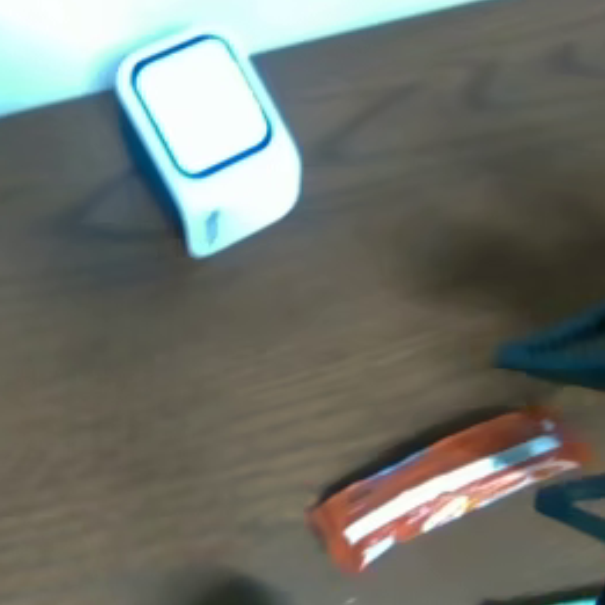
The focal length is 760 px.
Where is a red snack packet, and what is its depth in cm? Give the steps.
Pixel: (511, 453)
Endpoints: (430, 448), (460, 513)
Size in the image = √((460 − 430)² + (513 − 448)²) = 72 px
True size ≈ 4.3 cm
Depth = focal length × true size / size in the image = 760 × 4.3 / 72 = 45.4 cm
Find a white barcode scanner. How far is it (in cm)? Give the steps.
Pixel: (191, 89)
Endpoints: (167, 37), (256, 231)
Size in the image = √((256 − 167)² + (231 − 37)²) = 213 px
True size ≈ 13.8 cm
Depth = focal length × true size / size in the image = 760 × 13.8 / 213 = 49.2 cm
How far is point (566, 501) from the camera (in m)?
0.38
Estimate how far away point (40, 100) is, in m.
0.57
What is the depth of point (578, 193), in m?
0.57
